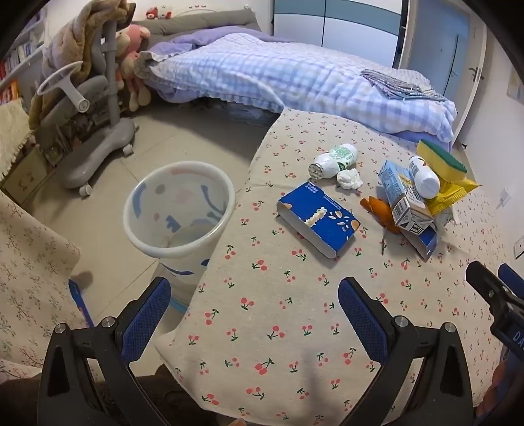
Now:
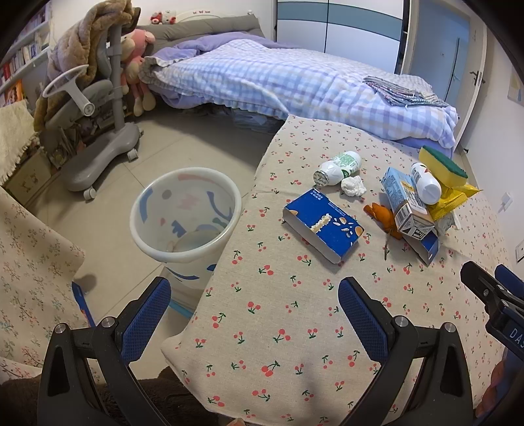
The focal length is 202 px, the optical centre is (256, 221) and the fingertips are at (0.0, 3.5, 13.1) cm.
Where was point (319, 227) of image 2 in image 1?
[314, 221]
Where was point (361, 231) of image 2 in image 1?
[357, 225]
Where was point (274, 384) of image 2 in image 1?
[268, 382]
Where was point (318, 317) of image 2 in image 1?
[312, 313]
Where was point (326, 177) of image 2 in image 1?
[322, 169]
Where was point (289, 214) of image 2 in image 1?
[283, 208]
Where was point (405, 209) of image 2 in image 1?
[402, 203]
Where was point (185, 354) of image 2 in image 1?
[179, 351]
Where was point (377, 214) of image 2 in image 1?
[374, 208]
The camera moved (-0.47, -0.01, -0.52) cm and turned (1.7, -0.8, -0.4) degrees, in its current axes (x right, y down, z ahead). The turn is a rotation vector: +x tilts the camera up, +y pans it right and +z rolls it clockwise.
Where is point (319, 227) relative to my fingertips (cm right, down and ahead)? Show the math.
In image 1: (314, 221)
Lens distortion: small
Corrected for the turn = (314, 221) rotated by (-1.7, 0.8, 0.4) degrees = (317, 227)
Disparity in x = 317 − 319 = -2 px, too small to triangulate
Estimated depth ≈ 22.2 cm
Right of the camera ≈ 7.1 cm
Down from the camera ≈ 0.6 cm
Offset = (right, down, depth) − fingertips = (7.1, 0.6, 22.2) − (0.0, 3.5, 13.1) = (7.1, -2.9, 9.1) cm
Between the fingers? no
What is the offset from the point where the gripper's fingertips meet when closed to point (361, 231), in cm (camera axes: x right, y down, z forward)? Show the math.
In image 1: (357, 225)
Lens distortion: too large to triangulate
Estimated depth ≈ 22.1 cm
Right of the camera ≈ 12.7 cm
Down from the camera ≈ 1.2 cm
Offset = (right, down, depth) − fingertips = (12.7, 1.2, 22.1) − (0.0, 3.5, 13.1) = (12.7, -2.3, 9.0) cm
Between the fingers? no
